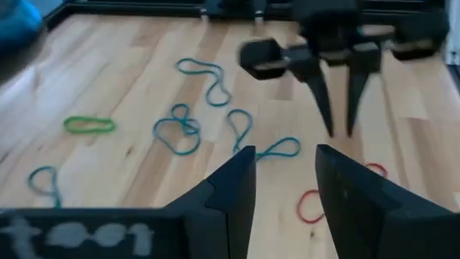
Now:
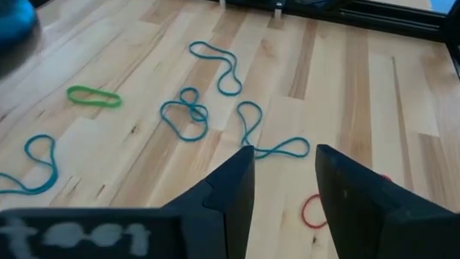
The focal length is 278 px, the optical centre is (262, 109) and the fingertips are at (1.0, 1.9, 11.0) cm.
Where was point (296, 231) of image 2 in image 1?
[293, 226]
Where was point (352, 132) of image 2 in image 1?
[341, 126]
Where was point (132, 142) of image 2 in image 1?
[130, 163]
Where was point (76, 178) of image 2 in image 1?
[79, 203]
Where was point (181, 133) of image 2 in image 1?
[175, 148]
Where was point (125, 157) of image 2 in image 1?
[124, 178]
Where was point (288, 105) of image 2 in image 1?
[276, 108]
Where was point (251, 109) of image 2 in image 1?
[240, 117]
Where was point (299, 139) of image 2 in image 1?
[289, 139]
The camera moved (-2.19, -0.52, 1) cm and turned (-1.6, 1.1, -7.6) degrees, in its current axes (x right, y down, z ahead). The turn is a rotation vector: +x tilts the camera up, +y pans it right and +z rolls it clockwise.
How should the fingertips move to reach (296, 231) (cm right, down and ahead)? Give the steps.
Match in image 1: (293, 226)
Lens distortion: small
Corrected for the turn = (293, 226) rotated by (1.6, -1.1, 7.6) degrees = (272, 219)
Shift in x = 272 - 296 = -24 px
Pixels from centre = 272 - 262 = 10 px
Depth = (focal length * move right - pixels from centre * move ahead) / shift = (278 * (-2.19) - 10 * 1) / (-24) = (-608.82 - 10) / (-24) = -618.82 / (-24) = 25.8 cm
Right of the camera = (x - centre x) * depth / focal length = (296 - 262) * 25.8 / 278 = 3.2 cm
Down from the camera = (y - centre y) * depth / focal length = (231 - 109) * 25.8 / 278 = 11.3 cm
From the fingertips = (right, down, depth) - fingertips = (3.2, 11.3, 25.8) - (1.0, 1.9, 11.0) = (2.2, 9.4, 14.8) cm
Would the fingertips close on that exact spot? no
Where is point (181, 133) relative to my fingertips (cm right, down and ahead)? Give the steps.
Match in image 1: (175, 148)
Lens distortion: small
Corrected for the turn = (175, 148) rotated by (1.6, -1.1, 7.6) degrees = (165, 128)
Shift in x = 165 - 181 = -16 px
Pixels from centre = 165 - 262 = -97 px
Depth = (focal length * move right - pixels from centre * move ahead) / shift = (278 * (-2.19) - (-97) * 1) / (-16) = (-608.82 - (-97)) / (-16) = -511.82 / (-16) = 32.0 cm
Right of the camera = (x - centre x) * depth / focal length = (181 - 262) * 32.0 / 278 = -9.3 cm
Down from the camera = (y - centre y) * depth / focal length = (133 - 109) * 32.0 / 278 = 2.8 cm
From the fingertips = (right, down, depth) - fingertips = (-9.3, 2.8, 32.0) - (1.0, 1.9, 11.0) = (-10.3, 0.9, 21.0) cm
Would the fingertips close on that exact spot? no
